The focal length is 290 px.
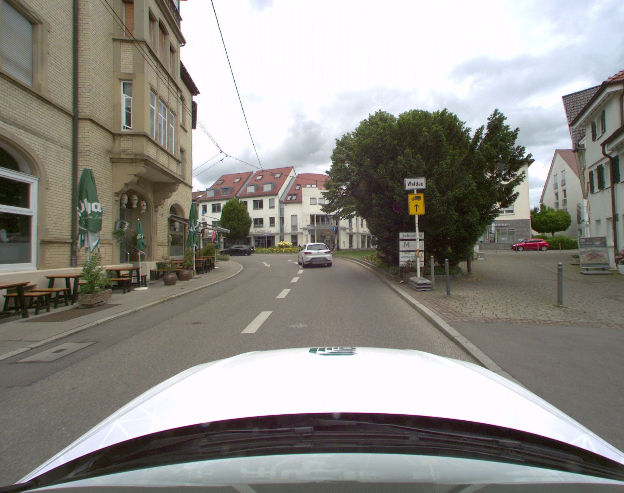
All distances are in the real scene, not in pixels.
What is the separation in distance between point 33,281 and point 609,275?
18.3 meters

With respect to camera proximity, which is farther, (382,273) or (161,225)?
(161,225)

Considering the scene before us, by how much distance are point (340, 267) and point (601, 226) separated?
44.7ft

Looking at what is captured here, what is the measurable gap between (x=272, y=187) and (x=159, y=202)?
3850cm

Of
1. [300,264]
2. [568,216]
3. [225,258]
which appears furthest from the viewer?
[568,216]

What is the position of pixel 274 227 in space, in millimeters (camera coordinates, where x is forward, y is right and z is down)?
(50043, -6258, -3302)

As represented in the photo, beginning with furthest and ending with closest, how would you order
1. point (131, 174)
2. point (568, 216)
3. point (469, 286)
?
point (568, 216), point (131, 174), point (469, 286)

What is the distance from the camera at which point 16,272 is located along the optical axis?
7.37m

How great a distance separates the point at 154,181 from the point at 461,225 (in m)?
12.8

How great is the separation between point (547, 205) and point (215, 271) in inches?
1724

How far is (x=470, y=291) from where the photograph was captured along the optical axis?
7.31 meters

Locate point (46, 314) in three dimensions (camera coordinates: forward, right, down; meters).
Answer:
(6.78, -5.85, 1.49)

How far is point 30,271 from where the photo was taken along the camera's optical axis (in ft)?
25.4

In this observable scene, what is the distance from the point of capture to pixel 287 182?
174 ft

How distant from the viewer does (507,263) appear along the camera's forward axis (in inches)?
679

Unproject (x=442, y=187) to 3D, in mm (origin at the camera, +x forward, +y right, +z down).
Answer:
(9069, 4282, -1889)

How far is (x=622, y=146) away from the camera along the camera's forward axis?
11.2m

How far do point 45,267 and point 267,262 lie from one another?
50.8ft

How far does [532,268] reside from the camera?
551 inches

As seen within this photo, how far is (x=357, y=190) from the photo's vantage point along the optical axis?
1233cm

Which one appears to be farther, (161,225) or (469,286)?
(161,225)

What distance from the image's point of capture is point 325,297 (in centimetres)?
783

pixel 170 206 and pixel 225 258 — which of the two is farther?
pixel 225 258
